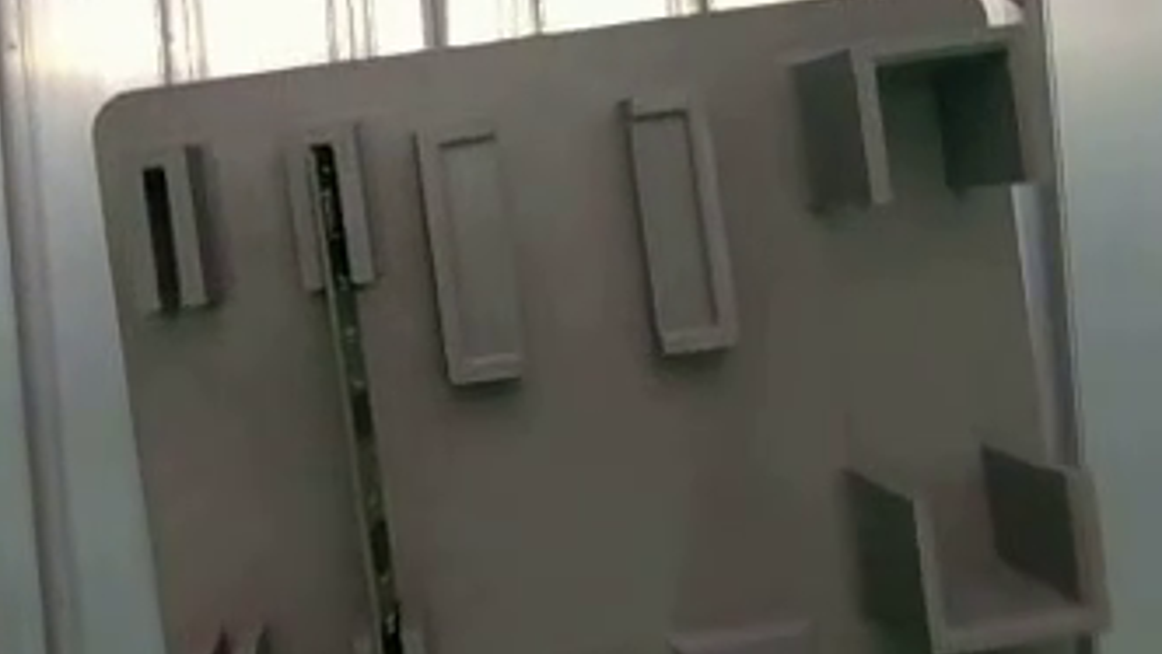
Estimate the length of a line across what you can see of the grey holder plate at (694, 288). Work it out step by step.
Real size ≈ 20.4 cm
Edges: (159, 559), (1037, 440)
Size in the image = sqrt((1037 - 159)^2 + (559 - 440)^2) = 886 px
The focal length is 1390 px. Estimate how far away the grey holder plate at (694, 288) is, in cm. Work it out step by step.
Depth = focal length * real size / size in the image = 1390 * 20.4 / 886 = 32.0 cm
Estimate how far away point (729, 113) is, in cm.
31.9
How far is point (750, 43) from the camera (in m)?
0.32
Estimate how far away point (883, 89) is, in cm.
31.9
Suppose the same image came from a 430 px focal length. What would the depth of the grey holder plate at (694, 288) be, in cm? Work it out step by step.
Depth = focal length * real size / size in the image = 430 * 20.4 / 886 = 9.9 cm
